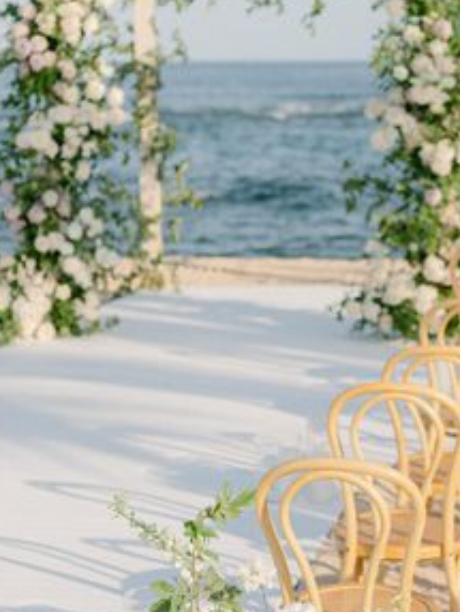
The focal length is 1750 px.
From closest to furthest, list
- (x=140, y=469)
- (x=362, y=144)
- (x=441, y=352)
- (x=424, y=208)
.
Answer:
1. (x=441, y=352)
2. (x=140, y=469)
3. (x=424, y=208)
4. (x=362, y=144)

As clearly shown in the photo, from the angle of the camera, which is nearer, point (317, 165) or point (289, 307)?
point (289, 307)

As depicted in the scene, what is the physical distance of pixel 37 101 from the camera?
33.5 ft

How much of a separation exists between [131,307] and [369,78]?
57923 mm

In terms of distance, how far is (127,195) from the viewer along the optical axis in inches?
413

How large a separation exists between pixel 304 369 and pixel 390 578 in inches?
135

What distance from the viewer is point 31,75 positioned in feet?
32.8

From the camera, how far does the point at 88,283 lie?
10.1 m

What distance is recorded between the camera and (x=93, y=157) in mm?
10239

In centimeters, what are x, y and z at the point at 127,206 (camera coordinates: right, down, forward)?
(-63, -61, 1068)

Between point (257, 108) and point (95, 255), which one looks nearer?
point (95, 255)

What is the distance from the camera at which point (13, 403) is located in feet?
27.1

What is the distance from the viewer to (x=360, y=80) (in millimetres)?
66316

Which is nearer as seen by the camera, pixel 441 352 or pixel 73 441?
pixel 441 352

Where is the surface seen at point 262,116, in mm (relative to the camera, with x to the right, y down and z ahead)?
(808, -4767, 44046)

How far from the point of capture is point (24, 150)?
9.99 m

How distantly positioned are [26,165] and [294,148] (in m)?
26.3

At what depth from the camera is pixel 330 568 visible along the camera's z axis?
18.4 ft

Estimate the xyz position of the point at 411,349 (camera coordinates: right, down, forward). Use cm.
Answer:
(54, 13, 515)

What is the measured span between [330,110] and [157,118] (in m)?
35.6

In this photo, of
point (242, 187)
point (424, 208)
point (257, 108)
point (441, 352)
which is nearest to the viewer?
point (441, 352)

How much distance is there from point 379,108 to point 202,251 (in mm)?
12619

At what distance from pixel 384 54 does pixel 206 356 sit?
1.93m
